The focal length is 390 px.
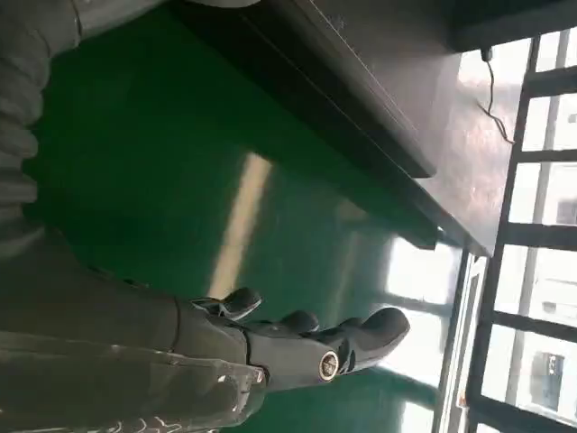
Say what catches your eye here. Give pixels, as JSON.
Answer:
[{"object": "green belt", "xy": [146, 180]}]

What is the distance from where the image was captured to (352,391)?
515 mm

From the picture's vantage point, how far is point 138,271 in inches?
11.10

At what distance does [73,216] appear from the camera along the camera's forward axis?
0.25 m

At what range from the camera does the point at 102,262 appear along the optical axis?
26.3cm
